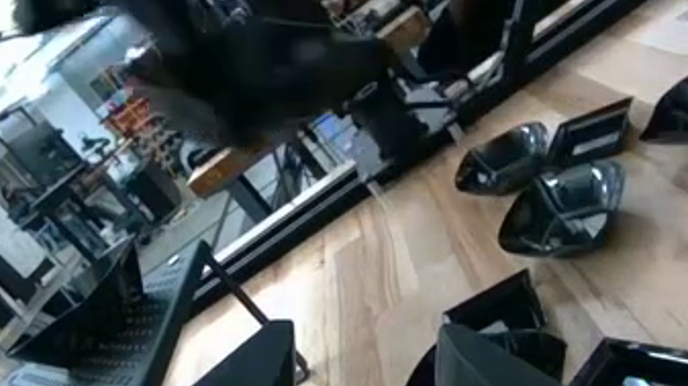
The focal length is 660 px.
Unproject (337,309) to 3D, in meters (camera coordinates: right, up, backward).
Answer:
(-0.006, -0.103, -0.581)

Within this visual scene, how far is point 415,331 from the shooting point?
1.543ft

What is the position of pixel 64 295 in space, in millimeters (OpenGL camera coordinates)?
(-176, -64, -405)

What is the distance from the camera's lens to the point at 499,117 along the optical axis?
2.412ft

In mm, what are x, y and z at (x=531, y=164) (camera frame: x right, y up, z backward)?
(145, 21, -523)

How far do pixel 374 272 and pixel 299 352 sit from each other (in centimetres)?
9.9

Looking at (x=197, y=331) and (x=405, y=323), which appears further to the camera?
(x=197, y=331)

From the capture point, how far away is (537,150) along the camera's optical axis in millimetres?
531

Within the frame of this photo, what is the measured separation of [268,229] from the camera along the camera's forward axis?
826 millimetres

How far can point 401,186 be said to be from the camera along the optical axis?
2.407 ft

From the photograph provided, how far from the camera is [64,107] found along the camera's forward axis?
14.784ft

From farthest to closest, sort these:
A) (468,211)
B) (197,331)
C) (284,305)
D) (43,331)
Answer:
(197,331) > (284,305) > (468,211) > (43,331)

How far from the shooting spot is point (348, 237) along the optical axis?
71.5 centimetres

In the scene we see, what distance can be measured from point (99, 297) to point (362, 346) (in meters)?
0.202

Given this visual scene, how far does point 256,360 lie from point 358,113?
26.85 inches

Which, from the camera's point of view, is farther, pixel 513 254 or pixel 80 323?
pixel 513 254

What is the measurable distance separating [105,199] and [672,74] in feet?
13.738

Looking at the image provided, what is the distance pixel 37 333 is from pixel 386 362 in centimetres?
23.0

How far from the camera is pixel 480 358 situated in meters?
0.090

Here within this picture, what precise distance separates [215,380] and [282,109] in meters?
0.276

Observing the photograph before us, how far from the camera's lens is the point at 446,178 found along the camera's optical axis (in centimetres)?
67.6

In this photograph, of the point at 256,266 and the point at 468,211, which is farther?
the point at 256,266

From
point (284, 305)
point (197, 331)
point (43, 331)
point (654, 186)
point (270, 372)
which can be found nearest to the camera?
point (270, 372)
